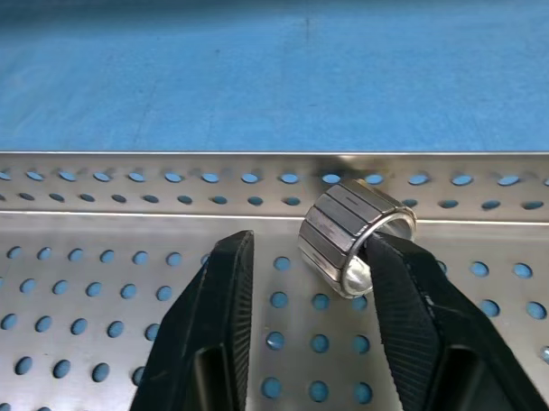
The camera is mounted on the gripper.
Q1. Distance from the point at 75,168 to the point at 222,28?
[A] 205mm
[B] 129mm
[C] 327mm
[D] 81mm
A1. B

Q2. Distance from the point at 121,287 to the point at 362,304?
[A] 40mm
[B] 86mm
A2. B

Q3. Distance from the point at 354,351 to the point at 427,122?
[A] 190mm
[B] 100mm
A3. B

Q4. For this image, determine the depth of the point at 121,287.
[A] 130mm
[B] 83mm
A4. A

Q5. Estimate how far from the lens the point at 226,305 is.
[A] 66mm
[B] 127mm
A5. A

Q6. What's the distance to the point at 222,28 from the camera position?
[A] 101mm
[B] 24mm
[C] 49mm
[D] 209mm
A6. D

